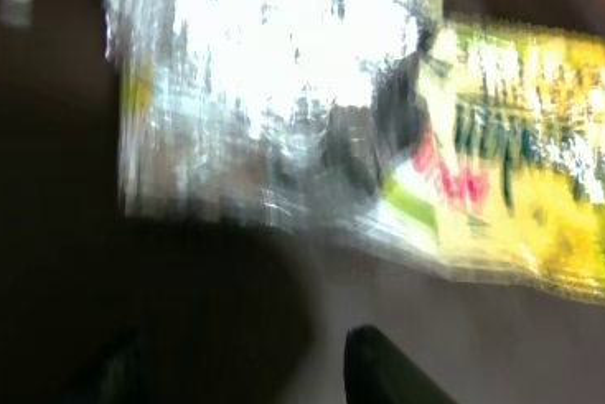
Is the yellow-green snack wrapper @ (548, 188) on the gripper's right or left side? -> Right.
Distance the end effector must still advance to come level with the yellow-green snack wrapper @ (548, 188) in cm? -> 3.3 cm.
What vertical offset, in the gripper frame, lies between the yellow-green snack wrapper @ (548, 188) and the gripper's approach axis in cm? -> Up 1.6 cm.
